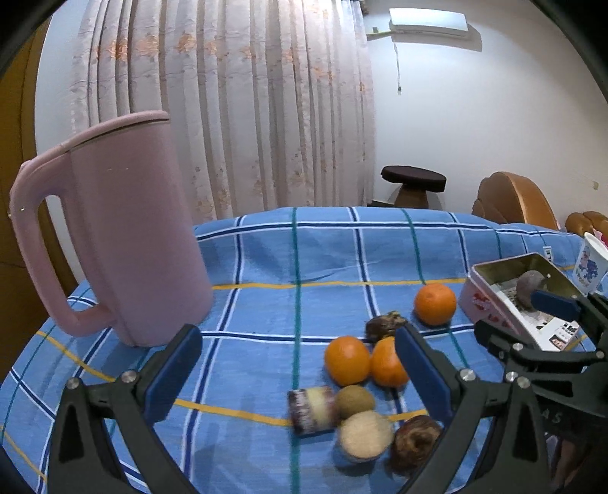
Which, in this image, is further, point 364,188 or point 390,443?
point 364,188

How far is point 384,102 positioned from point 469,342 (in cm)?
253.4

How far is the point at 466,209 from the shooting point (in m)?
1.974

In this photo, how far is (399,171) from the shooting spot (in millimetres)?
1772

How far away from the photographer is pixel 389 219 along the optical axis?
0.291m

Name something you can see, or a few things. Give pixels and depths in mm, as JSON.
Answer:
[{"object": "small brown fruit", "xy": [355, 401], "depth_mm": 130}]

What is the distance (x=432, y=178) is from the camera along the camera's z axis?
1.634 metres

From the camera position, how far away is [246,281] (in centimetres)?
28.0

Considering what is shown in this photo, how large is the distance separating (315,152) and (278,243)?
125.9 centimetres

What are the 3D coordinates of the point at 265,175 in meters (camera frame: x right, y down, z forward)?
(-0.164, -0.438, 1.144)

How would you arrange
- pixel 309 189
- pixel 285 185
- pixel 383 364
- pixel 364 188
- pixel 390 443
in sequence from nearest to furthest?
pixel 390 443
pixel 383 364
pixel 285 185
pixel 309 189
pixel 364 188

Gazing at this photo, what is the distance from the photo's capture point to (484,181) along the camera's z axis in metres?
1.385

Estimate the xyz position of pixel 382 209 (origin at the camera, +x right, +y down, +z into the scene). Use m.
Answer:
(0.120, -0.070, 0.307)

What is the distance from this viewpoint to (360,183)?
6.904ft

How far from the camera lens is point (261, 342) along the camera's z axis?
202mm

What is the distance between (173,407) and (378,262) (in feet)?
0.878

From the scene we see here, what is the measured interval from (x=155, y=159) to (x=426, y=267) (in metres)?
0.319

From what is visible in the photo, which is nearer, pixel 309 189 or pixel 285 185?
pixel 285 185
